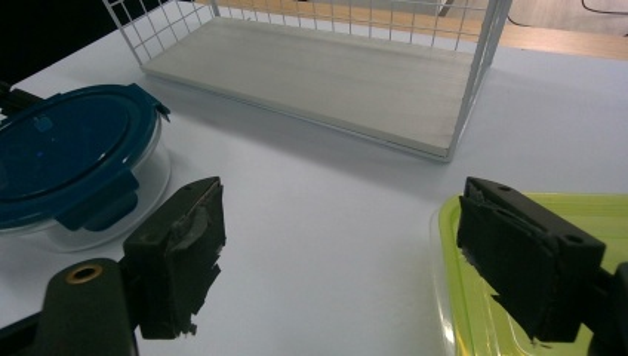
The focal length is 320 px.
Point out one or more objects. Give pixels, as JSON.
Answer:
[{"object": "wire rack", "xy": [311, 73]}]

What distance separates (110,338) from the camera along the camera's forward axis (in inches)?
1.86

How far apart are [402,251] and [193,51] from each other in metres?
0.372

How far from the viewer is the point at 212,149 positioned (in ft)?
1.044

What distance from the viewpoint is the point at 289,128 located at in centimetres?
32.3

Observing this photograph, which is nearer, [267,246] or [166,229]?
[166,229]

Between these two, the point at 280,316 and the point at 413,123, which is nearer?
the point at 280,316

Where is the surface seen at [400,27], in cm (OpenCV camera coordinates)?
(10.8, -18.5, 39.6)

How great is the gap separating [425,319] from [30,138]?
0.312 metres

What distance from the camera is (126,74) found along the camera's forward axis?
1.419 ft

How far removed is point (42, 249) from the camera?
0.261 meters

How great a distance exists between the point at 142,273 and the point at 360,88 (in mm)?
298

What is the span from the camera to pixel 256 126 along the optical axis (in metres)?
0.331

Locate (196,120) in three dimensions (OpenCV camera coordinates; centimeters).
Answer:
(-12.8, -6.2, 35.0)

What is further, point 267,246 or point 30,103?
point 30,103

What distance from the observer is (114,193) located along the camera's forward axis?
0.724 ft

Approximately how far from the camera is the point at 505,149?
0.273 meters

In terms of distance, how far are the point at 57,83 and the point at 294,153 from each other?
0.375 metres
